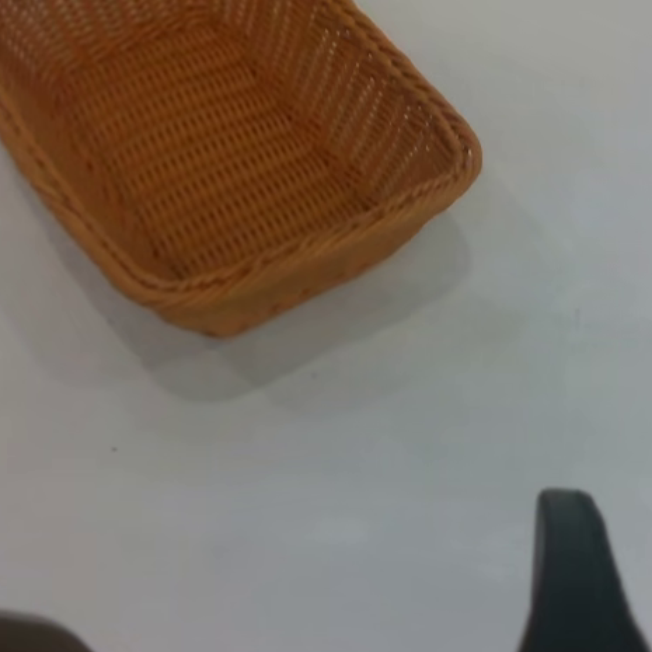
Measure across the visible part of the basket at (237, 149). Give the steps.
Physical span ≈ 22.3 cm
Edge pixels: (18, 165), (480, 165)
Span in pixels = 480 - 18 = 462 px
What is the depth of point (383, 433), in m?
0.46
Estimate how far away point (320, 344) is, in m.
0.48
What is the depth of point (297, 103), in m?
0.55
